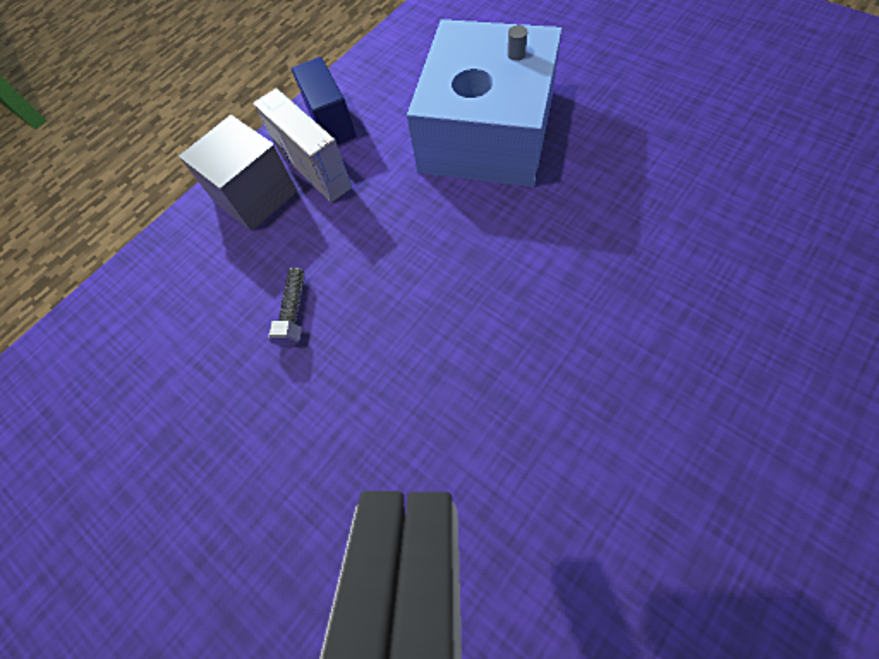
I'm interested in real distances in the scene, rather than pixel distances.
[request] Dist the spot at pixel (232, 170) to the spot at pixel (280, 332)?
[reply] 118 millimeters
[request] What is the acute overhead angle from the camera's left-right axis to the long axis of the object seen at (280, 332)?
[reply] 87 degrees
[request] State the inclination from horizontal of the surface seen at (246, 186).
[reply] 90 degrees
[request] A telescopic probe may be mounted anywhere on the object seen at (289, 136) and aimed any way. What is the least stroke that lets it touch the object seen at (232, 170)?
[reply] 12 millimeters
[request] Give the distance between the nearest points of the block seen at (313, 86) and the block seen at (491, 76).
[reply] 58 millimeters
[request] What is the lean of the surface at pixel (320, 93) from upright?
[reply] 90 degrees
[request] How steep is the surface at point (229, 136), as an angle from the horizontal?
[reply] 0 degrees
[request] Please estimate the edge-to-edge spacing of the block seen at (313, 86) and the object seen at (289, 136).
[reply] 9 millimeters
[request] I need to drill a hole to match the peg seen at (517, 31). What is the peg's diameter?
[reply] 13 millimeters
